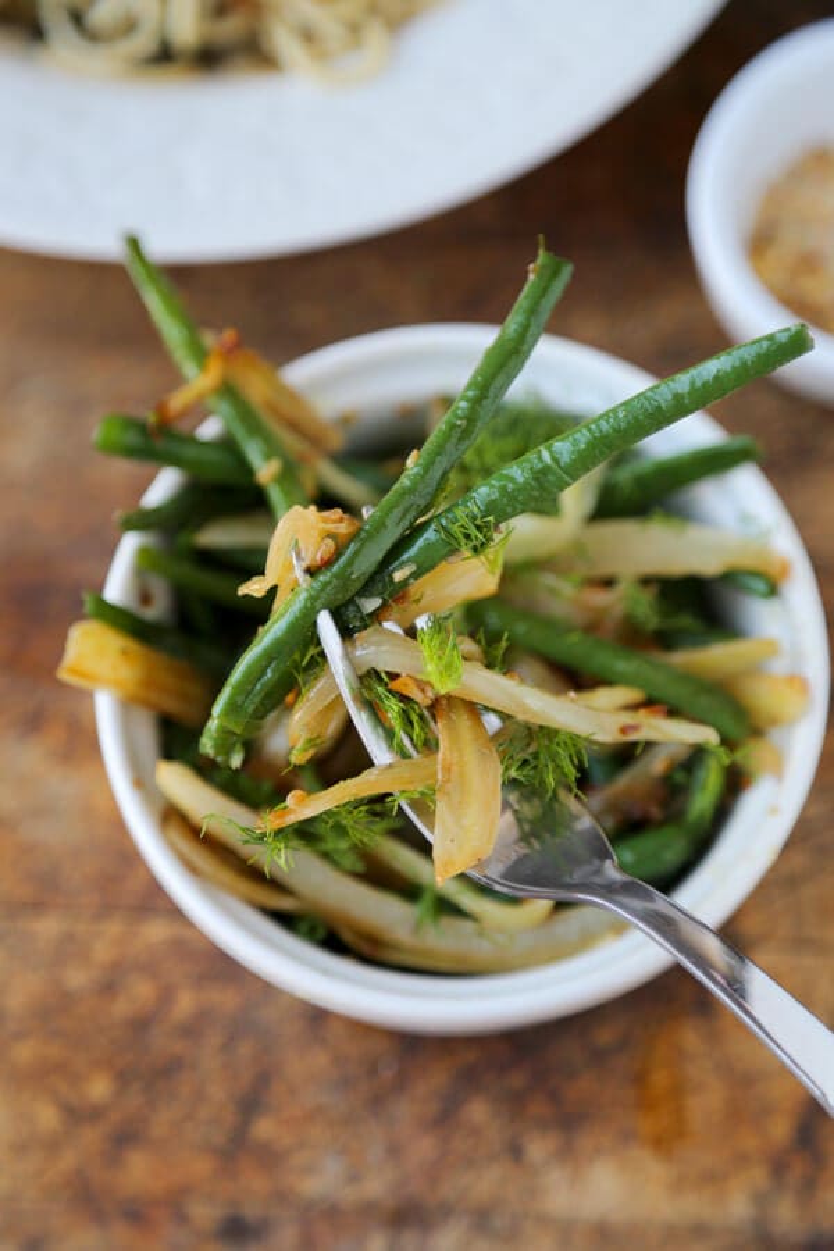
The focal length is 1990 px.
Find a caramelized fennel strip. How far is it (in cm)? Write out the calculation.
Location: (378, 902)
Edges: (157, 781), (574, 952)
Apparent size = √((574 − 157)² + (952 − 781)²) = 451 px
Real size ≈ 7.6 cm
Distance from the camera = focal length × real size ÷ apparent size = 1990 × 7.6 ÷ 451 = 33.5 cm
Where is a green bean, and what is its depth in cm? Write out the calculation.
Location: (382, 521)
Edges: (207, 751), (570, 267)
Apparent size = √((570 − 207)² + (751 − 267)²) = 605 px
Real size ≈ 8.8 cm
Distance from the camera = focal length × real size ÷ apparent size = 1990 × 8.8 ÷ 605 = 28.9 cm
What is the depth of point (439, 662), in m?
0.28
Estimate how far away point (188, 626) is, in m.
0.36
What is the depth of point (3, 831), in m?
0.39
